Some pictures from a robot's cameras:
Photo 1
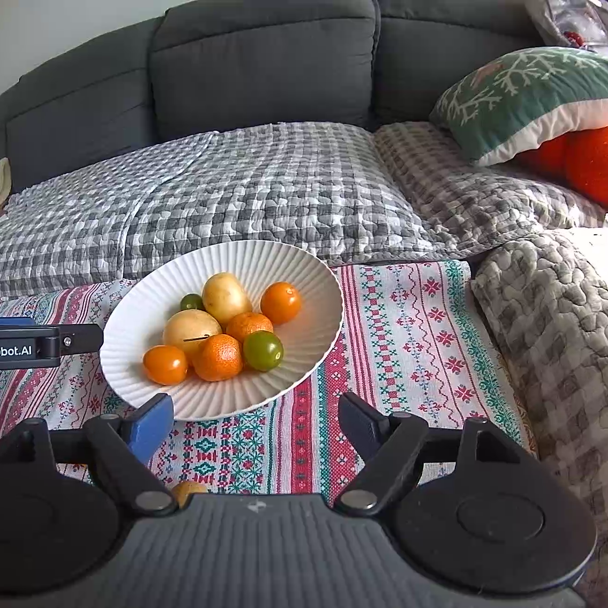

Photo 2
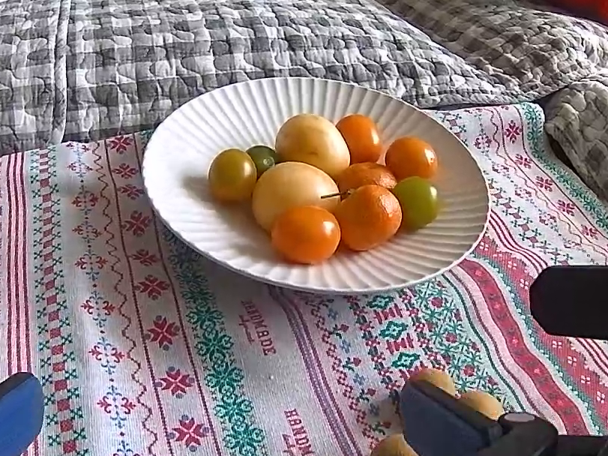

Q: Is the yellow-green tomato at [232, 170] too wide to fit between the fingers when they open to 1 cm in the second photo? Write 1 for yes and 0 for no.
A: 1
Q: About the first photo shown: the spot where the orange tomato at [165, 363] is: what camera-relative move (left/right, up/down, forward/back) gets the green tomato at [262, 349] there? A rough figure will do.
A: Left 7 cm, down 1 cm and forward 1 cm.
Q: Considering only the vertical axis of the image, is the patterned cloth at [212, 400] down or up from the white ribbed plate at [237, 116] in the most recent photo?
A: Down.
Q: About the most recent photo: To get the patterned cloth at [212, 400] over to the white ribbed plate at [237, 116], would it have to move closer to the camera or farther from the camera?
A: Farther.
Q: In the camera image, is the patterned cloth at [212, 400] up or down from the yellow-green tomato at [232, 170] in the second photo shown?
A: Down.
